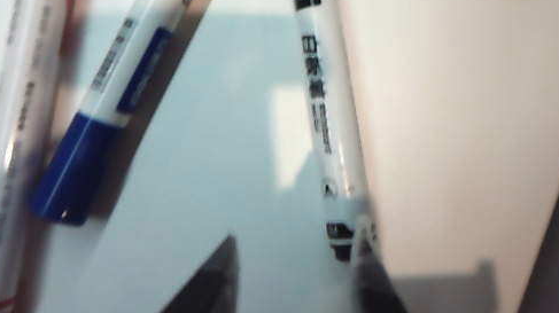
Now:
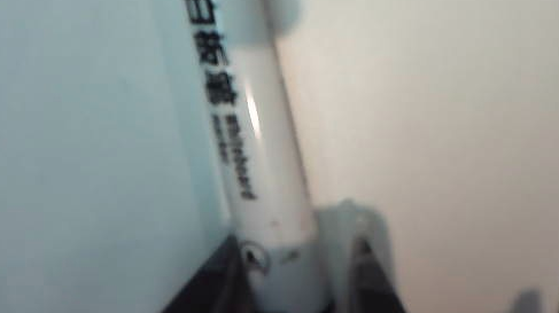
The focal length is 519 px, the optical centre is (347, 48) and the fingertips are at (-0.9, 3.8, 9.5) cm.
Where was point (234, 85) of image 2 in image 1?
[325, 88]
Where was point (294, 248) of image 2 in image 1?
[352, 185]
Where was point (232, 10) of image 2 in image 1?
[326, 46]
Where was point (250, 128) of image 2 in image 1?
[332, 112]
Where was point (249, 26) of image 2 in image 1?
[335, 56]
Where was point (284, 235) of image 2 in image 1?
[346, 176]
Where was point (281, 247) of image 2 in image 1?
[344, 183]
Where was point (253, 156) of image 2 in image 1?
[332, 128]
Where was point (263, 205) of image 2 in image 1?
[336, 157]
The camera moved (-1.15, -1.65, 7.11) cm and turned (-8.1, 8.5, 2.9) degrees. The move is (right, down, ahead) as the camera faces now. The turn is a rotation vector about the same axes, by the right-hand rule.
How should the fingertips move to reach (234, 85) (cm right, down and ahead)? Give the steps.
In image 1: (325, 88)
Lens distortion: small
Without the rotation = (325, 88) rotated by (8.1, -8.5, -2.9) degrees = (247, 18)
Shift in y = 18 - 85 = -67 px
Pixels from centre = 18 - 48 = -30 px
Depth = (focal length × move down - pixels from centre × move ahead) / shift = (519 × (-1.65) - (-30) × 7.11) / (-67) = (-856.35 - (-213.3)) / (-67) = -643.05 / (-67) = 9.6 cm
Right of the camera = (x - centre x) × depth / focal length = (234 - 347) × 9.6 / 519 = -2.1 cm
Down from the camera = (y - centre y) × depth / focal length = (85 - 48) × 9.6 / 519 = 0.7 cm
Offset = (right, down, depth) - fingertips = (-2.1, 0.7, 9.6) - (-0.9, 3.8, 9.5) = (-1.2, -3.1, 0.1) cm
Between the fingers? no
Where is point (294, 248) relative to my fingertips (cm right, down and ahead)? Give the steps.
In image 1: (352, 185)
Lens distortion: small
Without the rotation = (352, 185) rotated by (8.1, -8.5, -2.9) degrees = (280, 111)
Shift in y = 111 - 248 = -137 px
Pixels from centre = 111 - 48 = 63 px
Depth = (focal length × move down - pixels from centre × move ahead) / shift = (519 × (-1.65) - 63 × 7.11) / (-137) = (-856.35 - 447.93) / (-137) = -1304.28 / (-137) = 9.5 cm
Right of the camera = (x - centre x) × depth / focal length = (294 - 347) × 9.5 / 519 = -1.0 cm
Down from the camera = (y - centre y) × depth / focal length = (248 - 48) × 9.5 / 519 = 3.7 cm
Offset = (right, down, depth) - fingertips = (-1.0, 3.7, 9.5) - (-0.9, 3.8, 9.5) = (-0.1, -0.1, 0.0) cm
Between the fingers? yes
